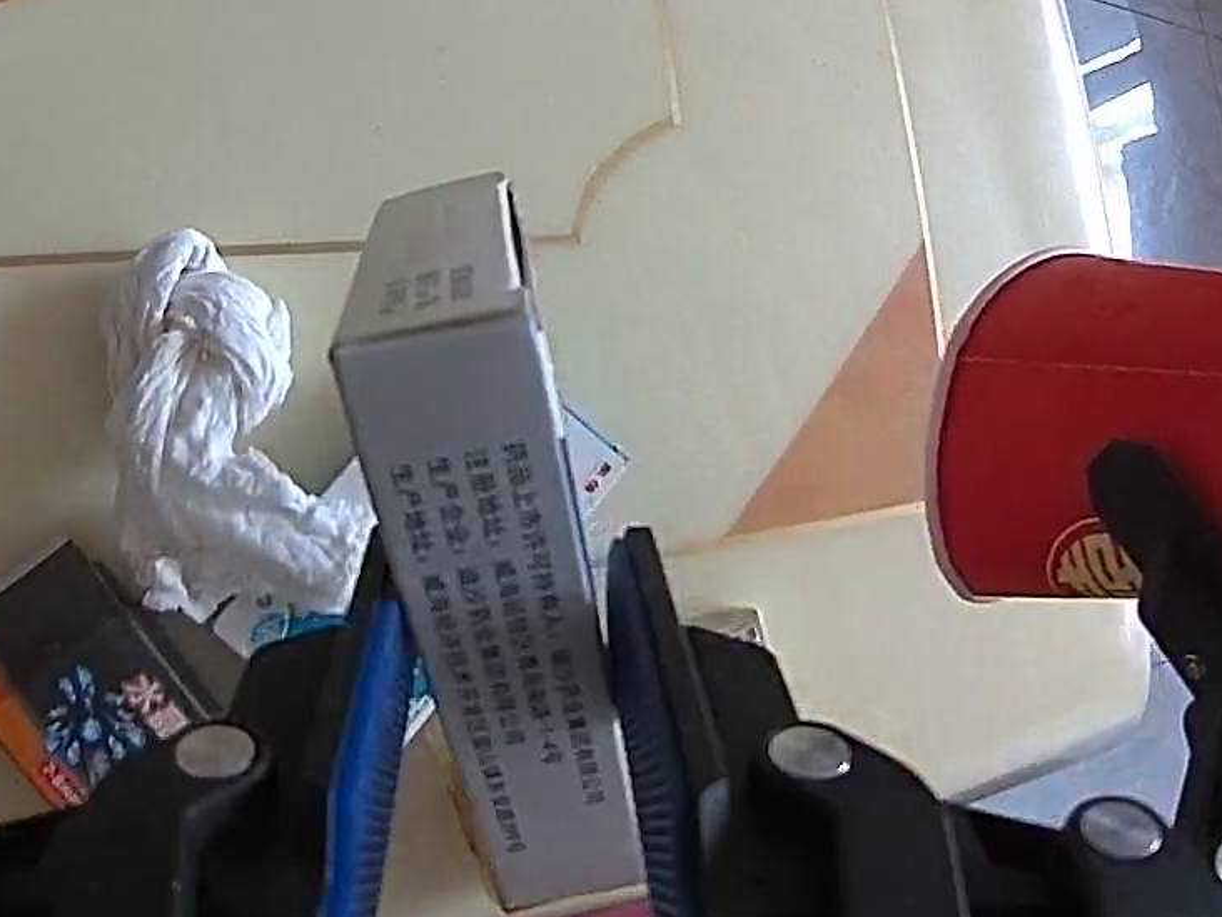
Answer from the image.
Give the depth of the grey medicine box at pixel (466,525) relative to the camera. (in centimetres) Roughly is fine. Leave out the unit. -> 10
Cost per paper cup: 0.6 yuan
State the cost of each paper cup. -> 0.6 yuan
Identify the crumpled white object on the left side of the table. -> It looks like a bunched-up piece of white cloth or tissue.
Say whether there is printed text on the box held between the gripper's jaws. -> Yes, the box has Chinese text printed on it.
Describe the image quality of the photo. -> Slightly soft and grainy, but well lit
